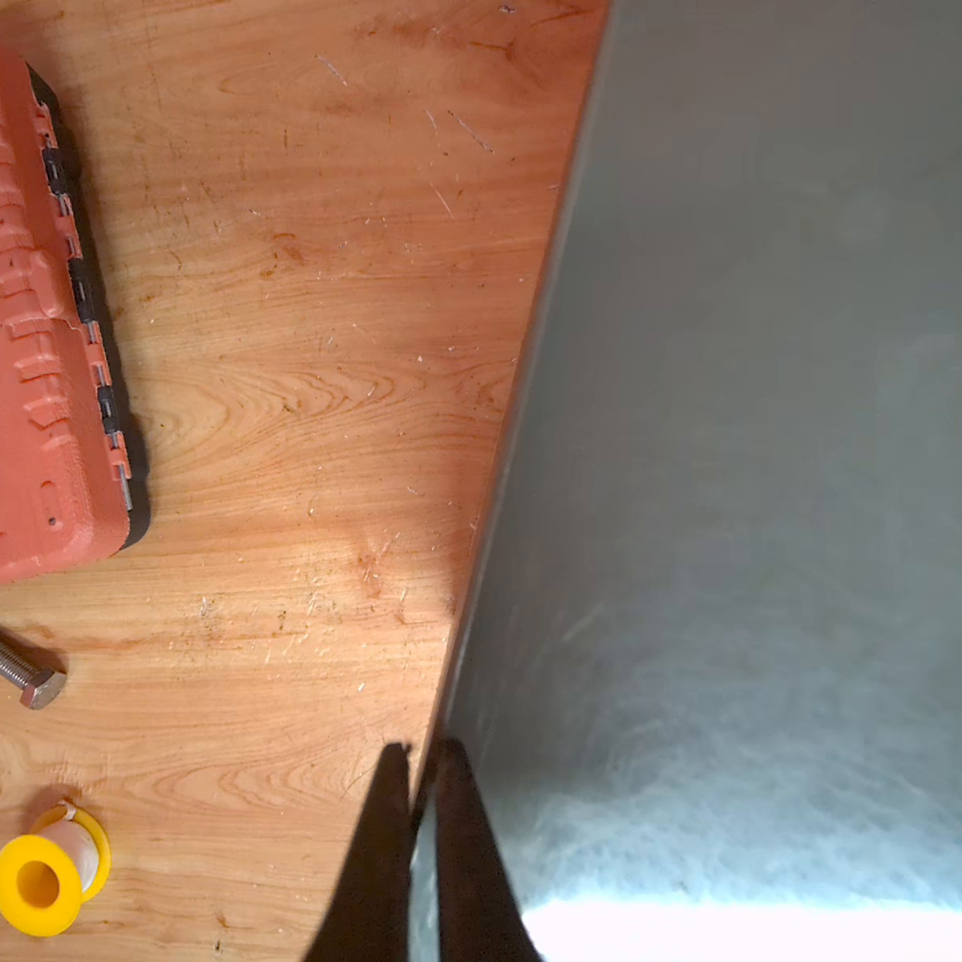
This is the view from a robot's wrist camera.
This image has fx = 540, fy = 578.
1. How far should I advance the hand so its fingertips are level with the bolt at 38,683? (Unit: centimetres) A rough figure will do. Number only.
17
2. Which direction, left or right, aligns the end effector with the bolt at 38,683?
left
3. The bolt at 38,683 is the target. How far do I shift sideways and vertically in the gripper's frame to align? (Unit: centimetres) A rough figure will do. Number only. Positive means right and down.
[-23, 16]
